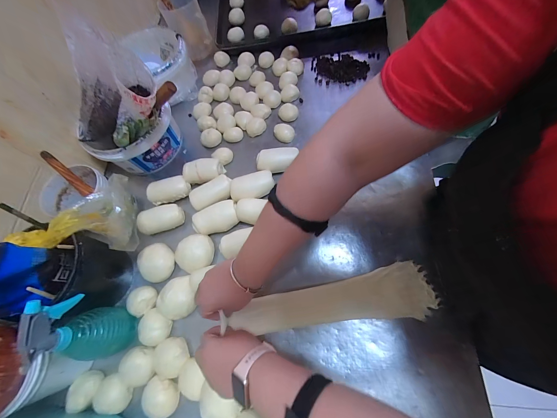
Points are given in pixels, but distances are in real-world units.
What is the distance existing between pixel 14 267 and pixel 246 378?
0.344 m

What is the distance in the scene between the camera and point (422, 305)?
40.7cm

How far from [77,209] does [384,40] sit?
32.94 inches

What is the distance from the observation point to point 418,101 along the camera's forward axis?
0.634 feet

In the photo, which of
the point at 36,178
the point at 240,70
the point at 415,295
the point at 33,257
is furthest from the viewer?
the point at 240,70

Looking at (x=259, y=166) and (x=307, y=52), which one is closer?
(x=259, y=166)

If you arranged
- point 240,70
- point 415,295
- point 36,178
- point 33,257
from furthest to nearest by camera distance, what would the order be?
point 240,70 → point 36,178 → point 415,295 → point 33,257

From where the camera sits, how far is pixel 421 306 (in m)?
0.406

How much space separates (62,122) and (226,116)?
1.161 feet

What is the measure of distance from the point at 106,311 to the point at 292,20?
0.869m

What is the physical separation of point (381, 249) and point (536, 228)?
9.00 inches

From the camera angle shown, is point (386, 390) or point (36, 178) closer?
point (386, 390)

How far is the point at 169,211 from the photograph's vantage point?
0.508m

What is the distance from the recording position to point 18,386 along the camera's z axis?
1.100ft

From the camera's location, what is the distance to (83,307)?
406 mm

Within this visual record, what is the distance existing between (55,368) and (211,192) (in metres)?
0.388

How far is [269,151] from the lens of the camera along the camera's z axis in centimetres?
52.9

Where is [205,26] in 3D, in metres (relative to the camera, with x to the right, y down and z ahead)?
(-0.215, -0.536, 0.688)

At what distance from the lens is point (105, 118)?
482 mm

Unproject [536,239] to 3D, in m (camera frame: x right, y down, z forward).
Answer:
(0.405, 0.048, 0.367)

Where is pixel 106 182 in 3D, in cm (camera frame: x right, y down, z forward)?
(-34.4, -5.2, 46.8)

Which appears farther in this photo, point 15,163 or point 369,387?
point 15,163

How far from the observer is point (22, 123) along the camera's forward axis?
0.438 metres
